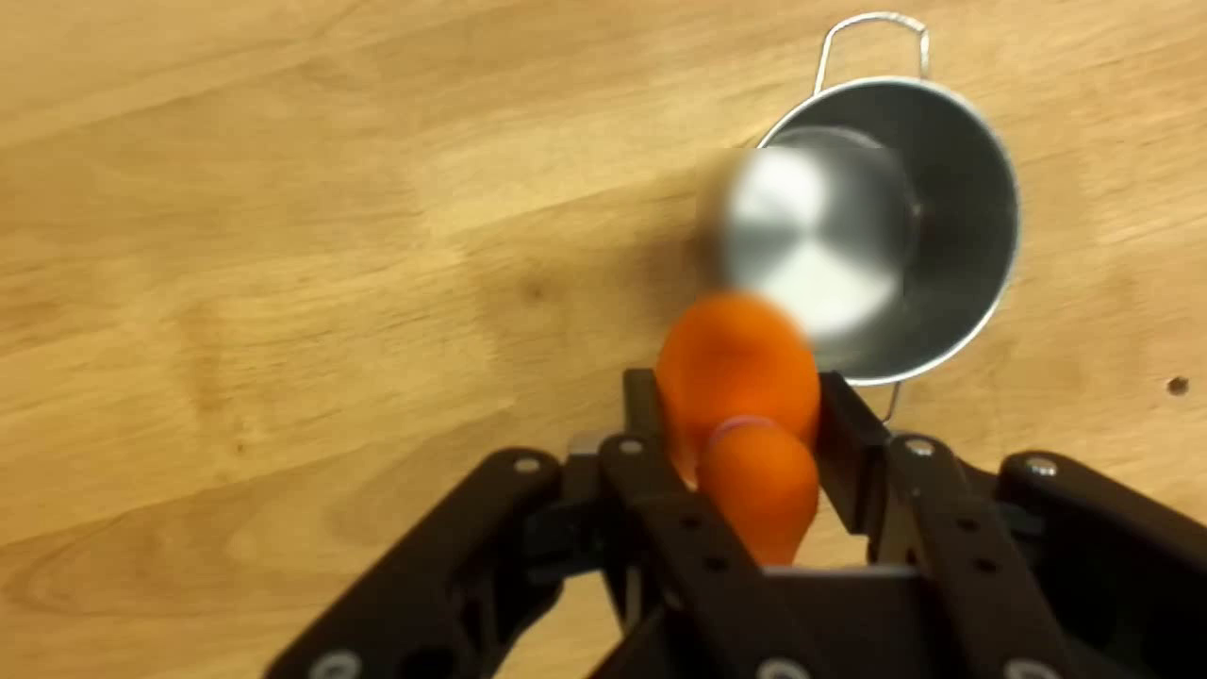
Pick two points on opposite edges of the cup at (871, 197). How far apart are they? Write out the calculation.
Physical span ≈ 10.2 cm
Edge pixels: (770, 130), (1005, 286)
Span in pixels = √((1005 − 770)² + (286 − 130)²) = 282 px
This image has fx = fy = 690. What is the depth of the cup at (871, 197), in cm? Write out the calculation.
Depth = focal length × physical span ÷ span in pixels = 690 × 10.2 ÷ 282 = 25.0 cm
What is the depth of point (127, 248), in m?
0.28
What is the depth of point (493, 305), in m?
0.28
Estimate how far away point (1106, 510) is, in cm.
10.6
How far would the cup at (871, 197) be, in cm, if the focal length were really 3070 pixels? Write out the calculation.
Depth = focal length × physical span ÷ span in pixels = 3070 × 10.2 ÷ 282 = 111.0 cm
